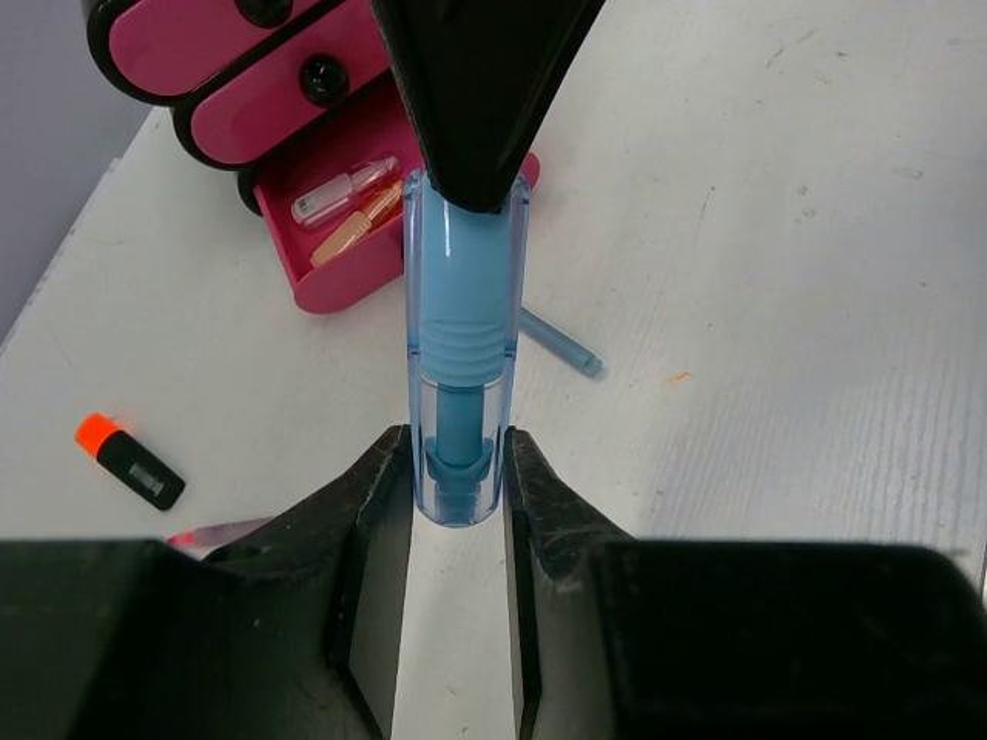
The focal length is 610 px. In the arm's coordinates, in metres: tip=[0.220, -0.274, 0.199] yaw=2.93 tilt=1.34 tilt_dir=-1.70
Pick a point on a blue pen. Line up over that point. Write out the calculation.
Blue pen: at (464, 255)
Where the gripper would land: (460, 443)
Gap right in the picture ≈ 0.014 m
Gap up in the picture ≈ 0.030 m
Picture right, in the arm's axes = (cos(yaw), sin(yaw)) = (cos(2.93), sin(2.93)) = (-0.978, 0.210)
Picture up, in the arm's axes = (-sin(yaw), cos(yaw)) = (-0.210, -0.978)
Move = gap right * picture right + gap up * picture up = 0.014 * (-0.978, 0.210) + 0.030 * (-0.210, -0.978) = (-0.020, -0.026) m
New position = tip + move = (0.220, -0.274) + (-0.020, -0.026) = (0.200, -0.300) m
Length of the move = sqrt((-0.020)^2 + (-0.026)^2) = 0.033 m
Lined up to begin with (within 0.02 m)? 0.033 >= 0.02, so no
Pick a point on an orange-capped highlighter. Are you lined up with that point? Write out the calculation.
Orange-capped highlighter: at (131, 463)
Where the gripper would land: (460, 443)
Gap right in the picture ≈ -0.305 m
Gap up in the picture ≈ 0.072 m, after correcting for the viewing angle (in raw pixels, the point is below the landing spot)
Picture right, in the arm's axes = (cos(yaw), sin(yaw)) = (cos(2.93), sin(2.93)) = (-0.978, 0.210)
Picture up, in the arm's axes = (-sin(yaw), cos(yaw)) = (-0.210, -0.978)
Move = gap right * picture right + gap up * picture up = -0.305 * (-0.978, 0.210) + 0.072 * (-0.210, -0.978) = (0.283, -0.134) m
New position = tip + move = (0.220, -0.274) + (0.283, -0.134) = (0.503, -0.408) m
Length of the move = sqrt(0.283^2 + (-0.134)^2) = 0.313 m
Lined up (within 0.02 m)? 0.313 >= 0.02, so no
